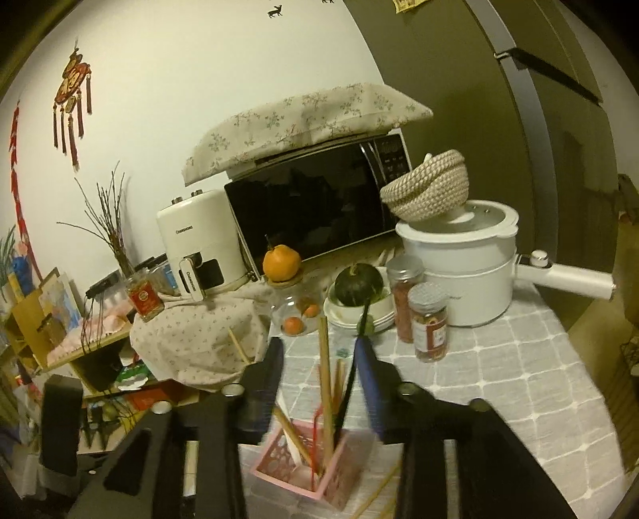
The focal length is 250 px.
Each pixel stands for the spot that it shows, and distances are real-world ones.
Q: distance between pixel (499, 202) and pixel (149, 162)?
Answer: 117.2 cm.
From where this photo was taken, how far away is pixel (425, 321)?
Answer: 32.5 cm.
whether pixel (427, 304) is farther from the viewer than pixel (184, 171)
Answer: No.
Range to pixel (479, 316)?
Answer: 35.9 cm.
